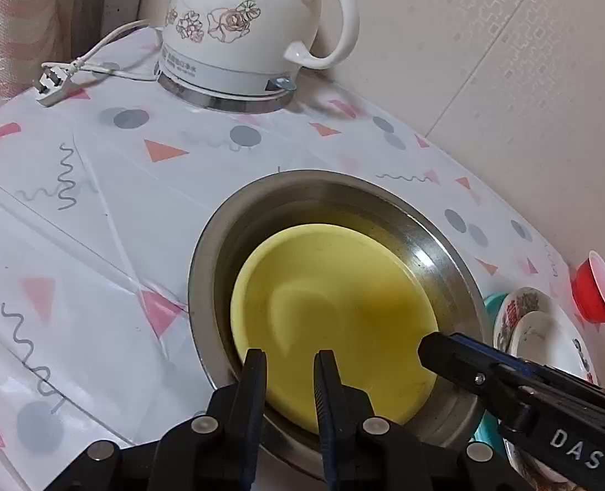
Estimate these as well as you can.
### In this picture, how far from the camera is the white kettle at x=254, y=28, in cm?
24.0 centimeters

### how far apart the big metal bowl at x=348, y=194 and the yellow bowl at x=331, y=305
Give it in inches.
2.7 inches

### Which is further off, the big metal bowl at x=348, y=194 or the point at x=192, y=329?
the big metal bowl at x=348, y=194

